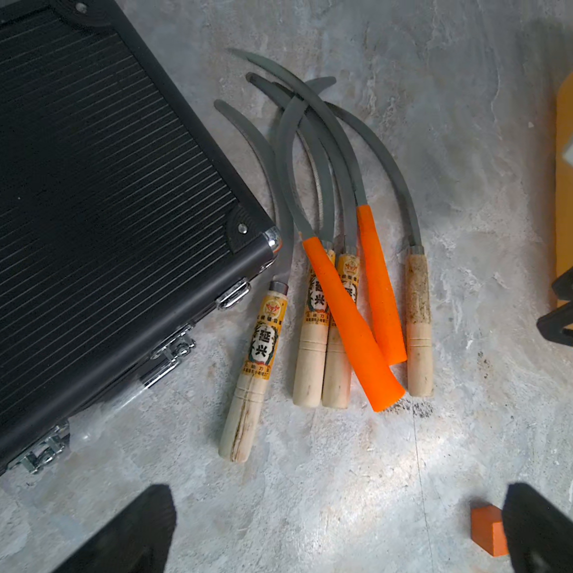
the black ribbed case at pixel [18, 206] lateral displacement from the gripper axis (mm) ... left: 185
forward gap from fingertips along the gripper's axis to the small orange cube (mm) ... 133
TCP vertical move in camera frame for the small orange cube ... down
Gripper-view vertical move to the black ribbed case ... up
